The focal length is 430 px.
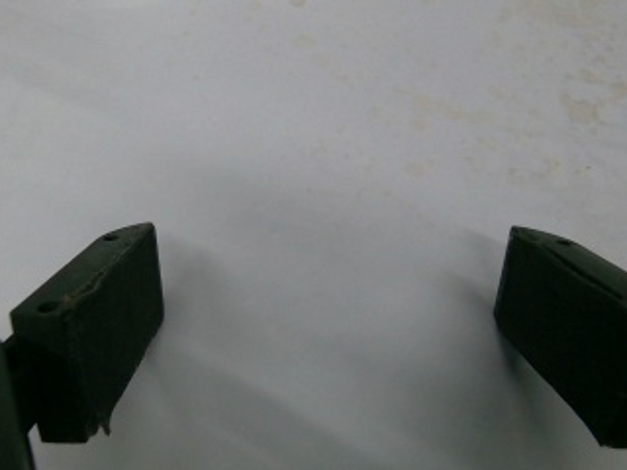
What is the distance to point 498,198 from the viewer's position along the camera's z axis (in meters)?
0.122

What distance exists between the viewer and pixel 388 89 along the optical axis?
13.9 centimetres

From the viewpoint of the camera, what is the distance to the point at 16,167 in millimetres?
118

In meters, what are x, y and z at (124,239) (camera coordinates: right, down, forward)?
(-0.036, 0.001, 0.079)

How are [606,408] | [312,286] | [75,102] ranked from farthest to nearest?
[75,102] > [312,286] > [606,408]

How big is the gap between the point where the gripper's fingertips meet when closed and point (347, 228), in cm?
1.0

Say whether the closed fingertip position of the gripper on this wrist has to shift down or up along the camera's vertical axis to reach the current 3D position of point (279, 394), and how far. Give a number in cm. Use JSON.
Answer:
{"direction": "down", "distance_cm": 2.9}

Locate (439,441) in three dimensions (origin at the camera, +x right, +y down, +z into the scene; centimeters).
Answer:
(2.7, 4.5, 9.3)

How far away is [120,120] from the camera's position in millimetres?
128

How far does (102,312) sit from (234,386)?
0.040m

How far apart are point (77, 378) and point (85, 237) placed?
0.060 m

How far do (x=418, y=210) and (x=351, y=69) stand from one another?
0.056 metres

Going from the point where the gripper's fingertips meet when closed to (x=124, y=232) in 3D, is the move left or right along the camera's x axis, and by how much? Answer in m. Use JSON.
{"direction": "left", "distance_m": 0.041}

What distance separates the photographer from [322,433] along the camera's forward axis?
0.302ft

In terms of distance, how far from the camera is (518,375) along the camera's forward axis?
100 millimetres

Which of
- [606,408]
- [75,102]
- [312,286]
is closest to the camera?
[606,408]

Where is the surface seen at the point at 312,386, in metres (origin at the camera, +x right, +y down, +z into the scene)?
(0.000, 0.034, 0.096)

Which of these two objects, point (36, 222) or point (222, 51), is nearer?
point (36, 222)

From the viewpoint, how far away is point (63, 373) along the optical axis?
5.9 cm

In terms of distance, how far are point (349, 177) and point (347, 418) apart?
0.064 m

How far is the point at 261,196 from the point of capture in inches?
4.65

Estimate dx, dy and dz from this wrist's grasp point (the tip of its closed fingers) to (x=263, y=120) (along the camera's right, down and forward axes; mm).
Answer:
(-19, -42, 18)

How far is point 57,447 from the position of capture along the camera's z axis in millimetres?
77

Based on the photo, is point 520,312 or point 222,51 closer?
point 520,312

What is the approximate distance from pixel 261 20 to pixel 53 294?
0.126 m

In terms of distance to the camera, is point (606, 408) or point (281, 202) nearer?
point (606, 408)

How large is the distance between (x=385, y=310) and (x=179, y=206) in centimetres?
6.1
